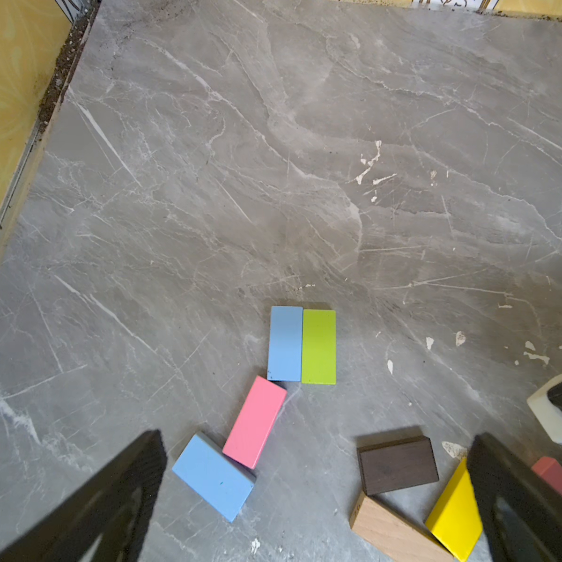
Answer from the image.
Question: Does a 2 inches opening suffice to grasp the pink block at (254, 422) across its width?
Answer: yes

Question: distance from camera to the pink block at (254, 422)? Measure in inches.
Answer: 10.0

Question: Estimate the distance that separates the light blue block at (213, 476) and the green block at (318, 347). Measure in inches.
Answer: 4.9

